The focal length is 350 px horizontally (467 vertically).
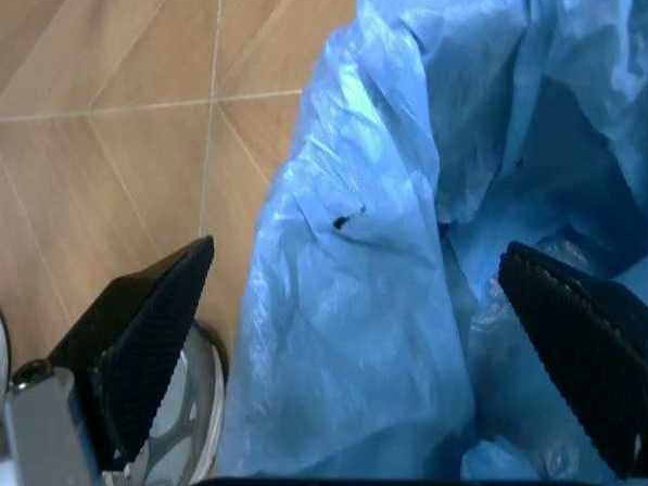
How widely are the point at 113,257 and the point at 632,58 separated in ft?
1.60

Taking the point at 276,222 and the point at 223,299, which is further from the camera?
the point at 223,299

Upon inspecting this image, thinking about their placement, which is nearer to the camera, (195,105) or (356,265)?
(356,265)

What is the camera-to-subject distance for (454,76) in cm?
12.1

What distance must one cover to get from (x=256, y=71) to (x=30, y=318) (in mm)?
387

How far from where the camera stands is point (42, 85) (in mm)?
500

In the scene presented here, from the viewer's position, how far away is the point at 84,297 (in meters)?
0.44

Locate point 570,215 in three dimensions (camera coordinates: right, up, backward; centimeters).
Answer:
(14.8, 1.3, -20.6)

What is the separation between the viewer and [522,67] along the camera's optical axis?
123mm

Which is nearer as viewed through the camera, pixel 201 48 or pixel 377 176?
pixel 377 176

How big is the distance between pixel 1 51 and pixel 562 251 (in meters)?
0.75

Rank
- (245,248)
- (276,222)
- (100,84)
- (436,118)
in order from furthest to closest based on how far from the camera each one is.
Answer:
(100,84)
(245,248)
(436,118)
(276,222)

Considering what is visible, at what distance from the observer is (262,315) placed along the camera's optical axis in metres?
0.11

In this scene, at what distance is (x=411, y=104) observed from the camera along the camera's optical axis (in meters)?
0.11

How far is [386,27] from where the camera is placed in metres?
0.10

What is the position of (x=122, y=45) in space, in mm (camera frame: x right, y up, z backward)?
(-268, 198, -466)

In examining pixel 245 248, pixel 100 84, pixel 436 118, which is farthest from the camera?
pixel 100 84

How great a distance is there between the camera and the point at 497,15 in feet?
0.34

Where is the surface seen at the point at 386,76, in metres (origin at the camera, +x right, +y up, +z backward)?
(0.020, 0.039, -0.108)

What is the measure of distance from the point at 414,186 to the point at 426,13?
1.67 inches

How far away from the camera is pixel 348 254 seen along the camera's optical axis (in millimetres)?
125

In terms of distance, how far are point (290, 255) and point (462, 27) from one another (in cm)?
7.5

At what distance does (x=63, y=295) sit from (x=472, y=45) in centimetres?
52.2
